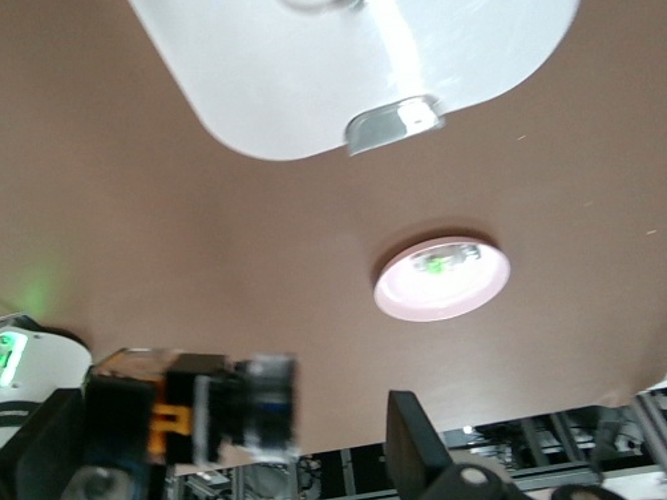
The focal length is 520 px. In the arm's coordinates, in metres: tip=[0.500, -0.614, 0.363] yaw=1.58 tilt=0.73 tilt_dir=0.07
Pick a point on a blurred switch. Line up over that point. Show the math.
Blurred switch: pixel (223, 406)
Where the gripper would land: (235, 418)
Gap right in the picture: about -0.003 m
Gap up in the picture: about 0.006 m
Picture right, in the arm's axes = (cos(yaw), sin(yaw)) = (cos(1.58), sin(1.58)) = (-0.009, 1.000)
Picture up, in the arm's axes = (-sin(yaw), cos(yaw)) = (-1.000, -0.009)
Move = gap right * picture right + gap up * picture up = -0.003 * (-0.009, 1.000) + 0.006 * (-1.000, -0.009) = (-0.006, -0.003) m
New position = tip + move = (0.500, -0.614) + (-0.006, -0.003) = (0.494, -0.617) m
Length of the move = sqrt((-0.006)^2 + (-0.003)^2) = 0.007 m
Already lined up (within 0.02 m)? 0.007 < 0.02, so yes
